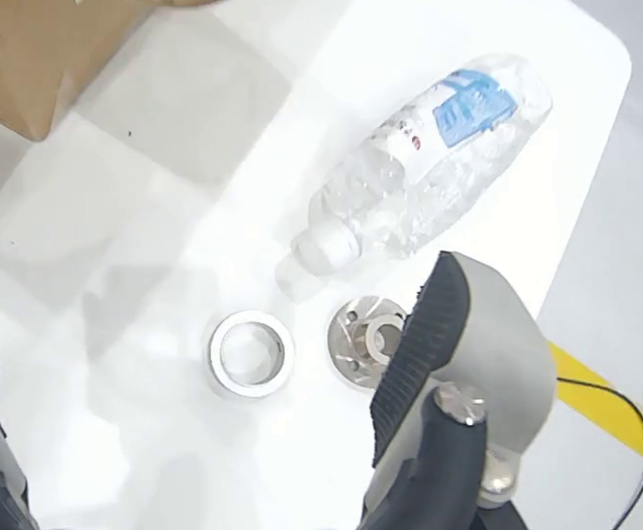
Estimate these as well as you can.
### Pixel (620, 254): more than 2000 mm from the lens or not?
Nope.

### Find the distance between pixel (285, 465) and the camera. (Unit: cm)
About 28.0 cm.

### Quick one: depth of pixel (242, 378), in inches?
About 11.2 in.

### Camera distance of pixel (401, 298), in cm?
About 32.6 cm.

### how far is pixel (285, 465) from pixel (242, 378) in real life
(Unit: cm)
About 5.4 cm.

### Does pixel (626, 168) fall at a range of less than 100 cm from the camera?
Nope.

